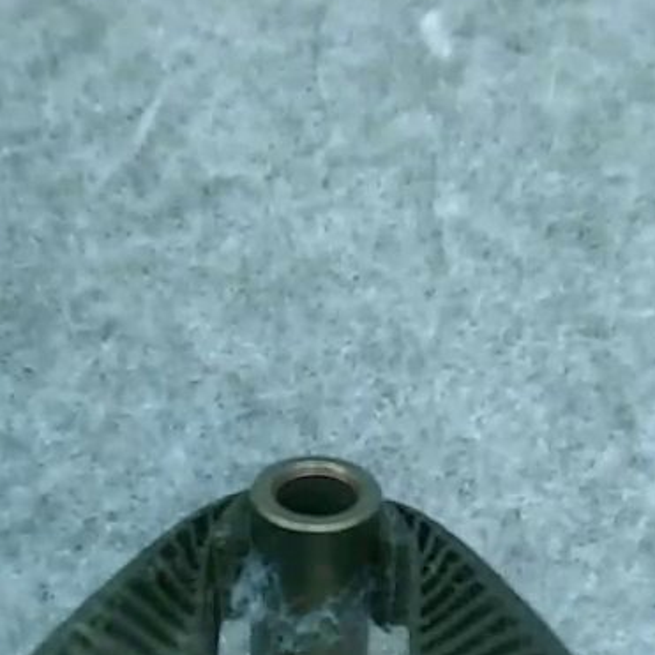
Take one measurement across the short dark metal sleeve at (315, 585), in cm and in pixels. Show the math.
True size ≈ 1.7 cm
Opposite edges: (254, 584), (371, 587)
Size in pixels = √((371 - 254)² + (587 - 584)²) = 117 px
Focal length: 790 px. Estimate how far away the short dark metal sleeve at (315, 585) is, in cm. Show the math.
Depth = focal length × true size / size in pixels = 790 × 1.7 / 117 = 11.5 cm
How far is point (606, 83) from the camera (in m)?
0.139
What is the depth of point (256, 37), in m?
0.146
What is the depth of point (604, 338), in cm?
13.8
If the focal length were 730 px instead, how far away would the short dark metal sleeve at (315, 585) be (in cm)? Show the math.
Depth = focal length × true size / size in pixels = 730 × 1.7 / 117 = 10.6 cm
